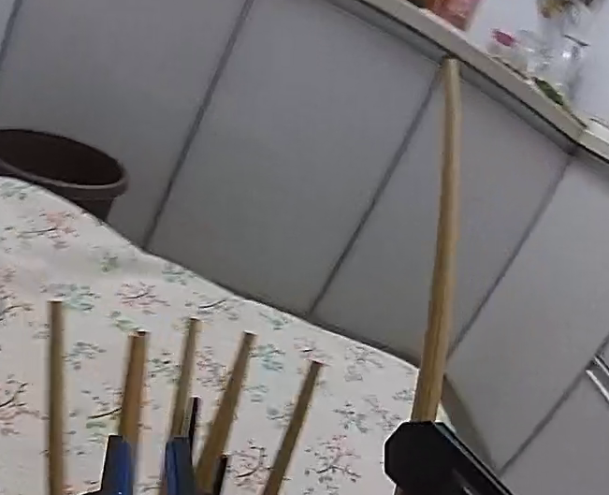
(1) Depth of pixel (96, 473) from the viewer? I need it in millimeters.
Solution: 344 mm
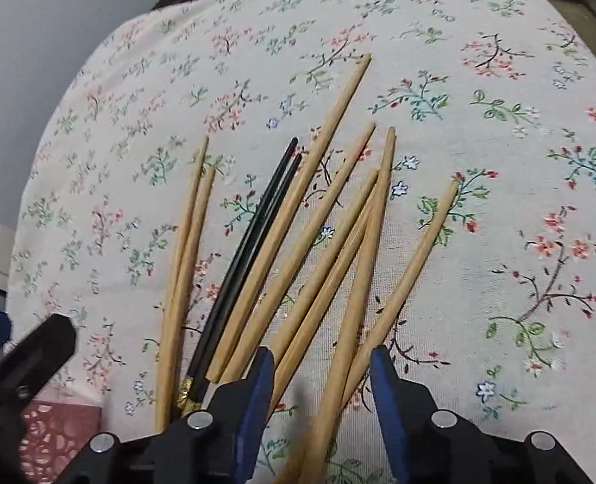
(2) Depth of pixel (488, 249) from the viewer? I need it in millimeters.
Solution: 141 mm
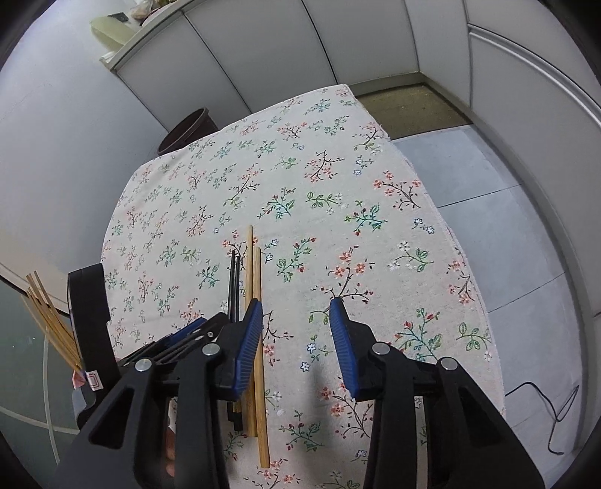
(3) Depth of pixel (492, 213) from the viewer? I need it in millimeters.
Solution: 448 mm
